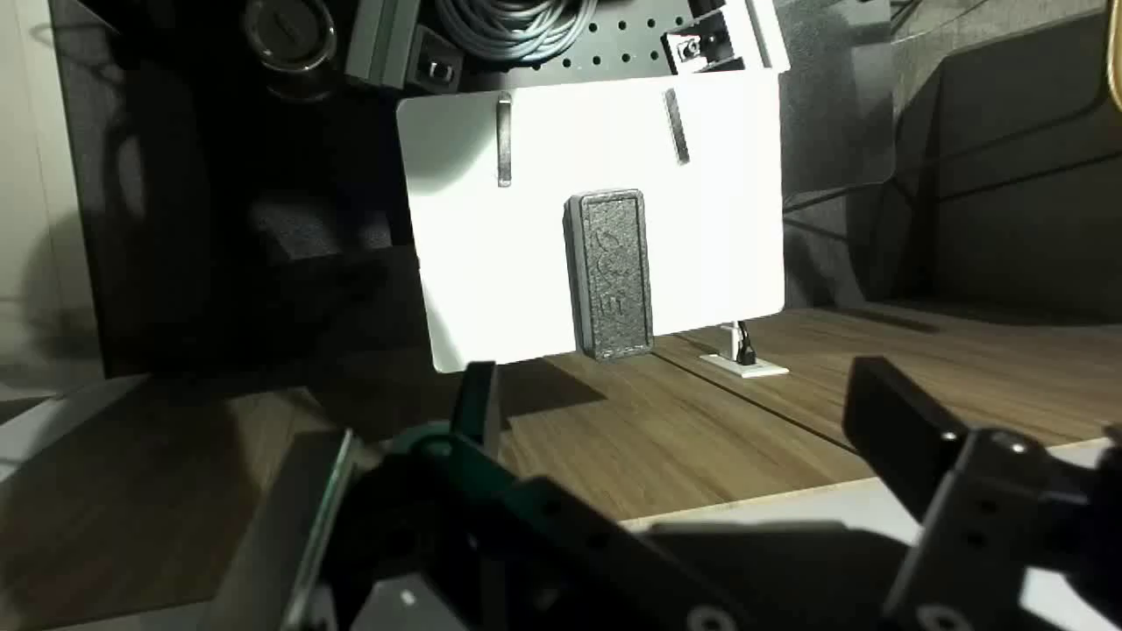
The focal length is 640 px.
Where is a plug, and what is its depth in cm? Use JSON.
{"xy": [745, 365], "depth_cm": 108.6}
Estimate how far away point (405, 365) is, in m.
1.236
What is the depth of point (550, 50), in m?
0.491
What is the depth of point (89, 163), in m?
1.163
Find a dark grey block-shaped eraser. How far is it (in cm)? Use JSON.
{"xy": [617, 271], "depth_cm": 48.7}
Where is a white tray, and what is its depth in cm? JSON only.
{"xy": [481, 280], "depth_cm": 47.5}
